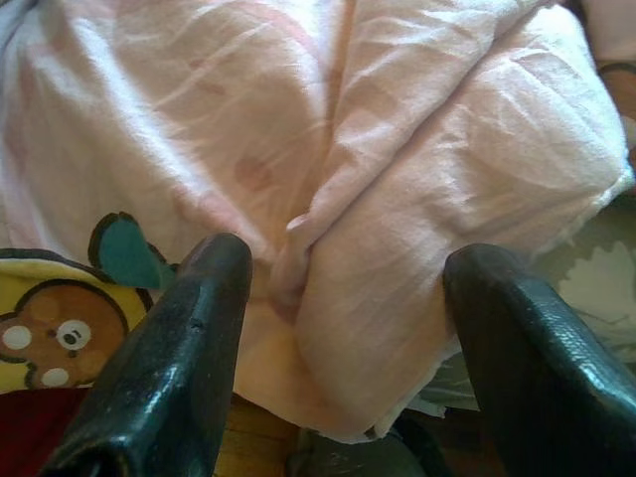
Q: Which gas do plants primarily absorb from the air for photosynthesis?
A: Carbon dioxide
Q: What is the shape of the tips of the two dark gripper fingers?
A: Rounded
Q: The surface at (x=239, y=147) closer than the surface at (x=591, y=309)? Answer in JSON.
A: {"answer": true}
Q: What's the distance to the pink blanket at (x=398, y=149) from the camera position, in cm? Round it. Answer in JSON.
A: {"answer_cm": 10}
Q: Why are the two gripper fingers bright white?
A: They are not white; they are dark, nearly black.
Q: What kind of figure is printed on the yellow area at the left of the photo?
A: A brown cartoon face
